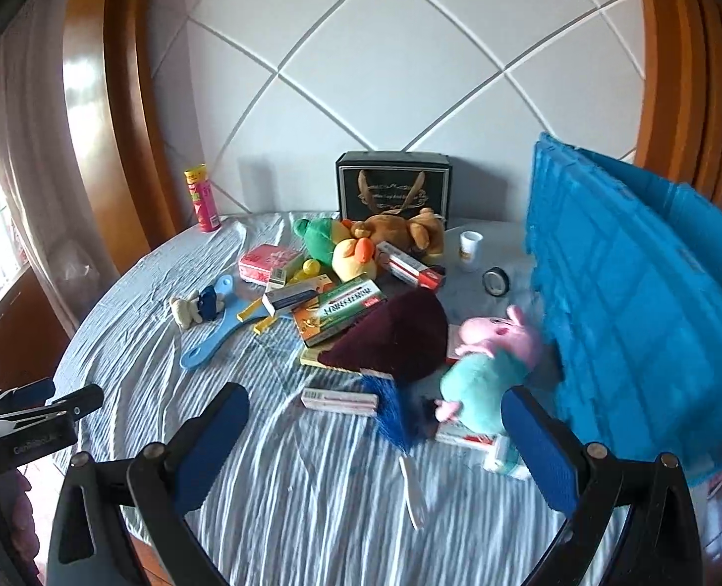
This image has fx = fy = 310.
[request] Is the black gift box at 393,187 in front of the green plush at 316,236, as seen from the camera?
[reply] No
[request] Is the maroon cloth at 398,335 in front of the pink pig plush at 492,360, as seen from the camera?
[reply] No
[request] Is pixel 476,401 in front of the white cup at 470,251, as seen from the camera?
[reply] Yes
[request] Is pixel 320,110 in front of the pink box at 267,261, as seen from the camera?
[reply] No
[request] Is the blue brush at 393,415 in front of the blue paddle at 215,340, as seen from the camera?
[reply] Yes
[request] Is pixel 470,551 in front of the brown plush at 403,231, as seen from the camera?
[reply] Yes
